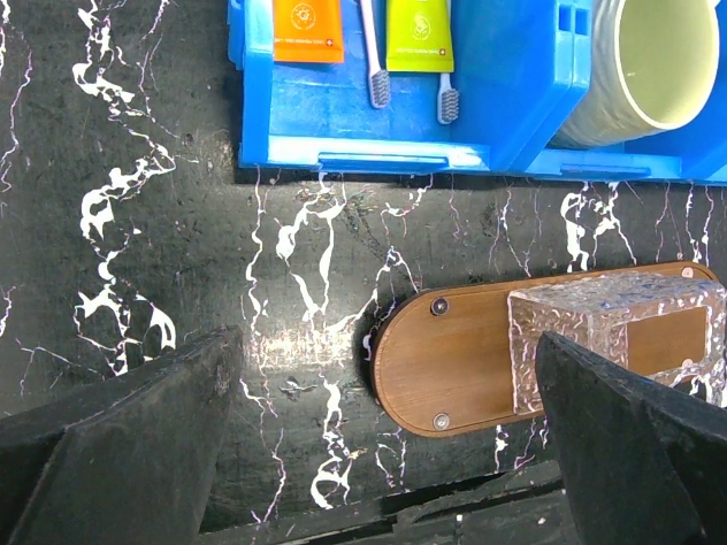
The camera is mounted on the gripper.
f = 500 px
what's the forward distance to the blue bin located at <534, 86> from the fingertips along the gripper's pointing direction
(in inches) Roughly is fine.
6 inches
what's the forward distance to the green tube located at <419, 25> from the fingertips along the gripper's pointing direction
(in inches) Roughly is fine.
9 inches
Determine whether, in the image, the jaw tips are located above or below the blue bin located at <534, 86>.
Below
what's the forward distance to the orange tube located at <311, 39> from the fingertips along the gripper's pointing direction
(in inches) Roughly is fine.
8 inches
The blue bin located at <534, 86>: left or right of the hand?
Right
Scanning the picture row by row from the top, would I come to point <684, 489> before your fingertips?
No
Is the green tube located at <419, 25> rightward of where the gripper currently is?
Yes
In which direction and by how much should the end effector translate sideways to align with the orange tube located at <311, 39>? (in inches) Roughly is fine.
Left 2 inches
